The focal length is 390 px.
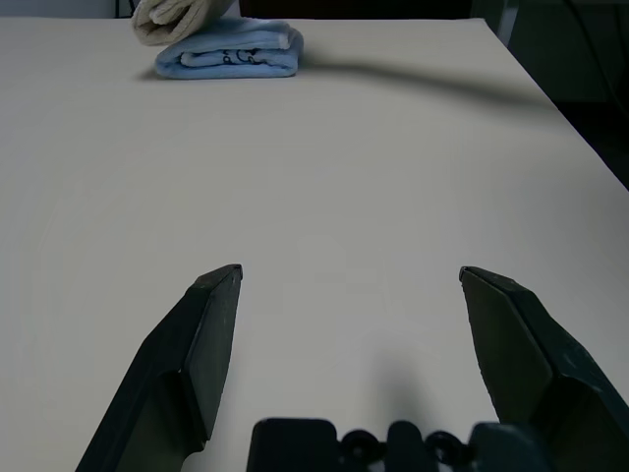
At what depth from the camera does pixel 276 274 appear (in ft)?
0.729

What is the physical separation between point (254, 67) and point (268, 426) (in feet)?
1.591

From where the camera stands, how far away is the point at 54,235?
0.256m

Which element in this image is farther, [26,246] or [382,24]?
[382,24]

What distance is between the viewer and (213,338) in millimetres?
96

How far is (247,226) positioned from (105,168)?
15.3 cm

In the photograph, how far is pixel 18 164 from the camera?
1.075ft

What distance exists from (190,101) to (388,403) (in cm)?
38.3

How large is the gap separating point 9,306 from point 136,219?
0.087 meters

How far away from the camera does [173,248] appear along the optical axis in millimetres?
241

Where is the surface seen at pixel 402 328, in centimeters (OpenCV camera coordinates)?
(4.4, 4.4, 19.7)

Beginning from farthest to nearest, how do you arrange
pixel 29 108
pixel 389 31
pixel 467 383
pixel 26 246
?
pixel 389 31, pixel 29 108, pixel 26 246, pixel 467 383

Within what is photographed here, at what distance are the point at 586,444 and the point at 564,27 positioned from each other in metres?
2.389

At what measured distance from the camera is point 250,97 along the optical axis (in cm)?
43.1

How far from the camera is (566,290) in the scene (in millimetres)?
214

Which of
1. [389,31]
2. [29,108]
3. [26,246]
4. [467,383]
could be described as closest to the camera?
[467,383]

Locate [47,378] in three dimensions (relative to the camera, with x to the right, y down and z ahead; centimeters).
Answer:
(-12.3, 6.3, 17.7)

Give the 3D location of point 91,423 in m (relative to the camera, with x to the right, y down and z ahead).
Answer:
(-0.093, 0.076, 0.161)

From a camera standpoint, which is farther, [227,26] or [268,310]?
[227,26]

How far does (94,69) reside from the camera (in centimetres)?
52.2

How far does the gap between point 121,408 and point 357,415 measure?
11.8 centimetres

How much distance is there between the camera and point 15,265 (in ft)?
0.773

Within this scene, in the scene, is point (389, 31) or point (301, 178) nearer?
point (301, 178)
